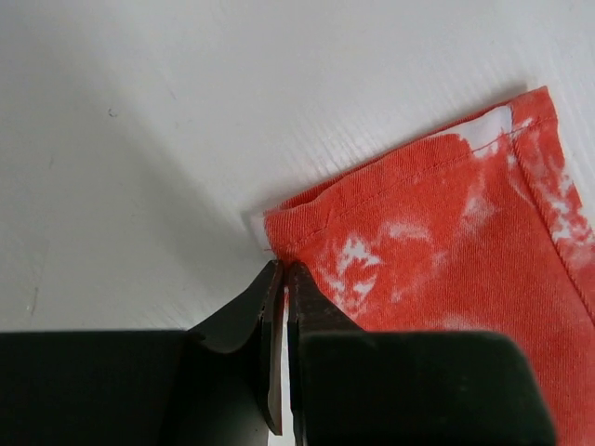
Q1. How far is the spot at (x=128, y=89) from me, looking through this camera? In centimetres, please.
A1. I'd say 13.1 centimetres.

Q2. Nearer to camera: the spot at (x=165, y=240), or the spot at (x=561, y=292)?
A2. Closer: the spot at (x=165, y=240)

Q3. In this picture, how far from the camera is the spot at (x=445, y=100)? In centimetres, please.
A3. Its depth is about 15.6 centimetres.

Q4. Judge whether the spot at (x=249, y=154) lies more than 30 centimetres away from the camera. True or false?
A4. false

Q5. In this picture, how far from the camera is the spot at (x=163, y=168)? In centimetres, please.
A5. Roughly 13.9 centimetres from the viewpoint.

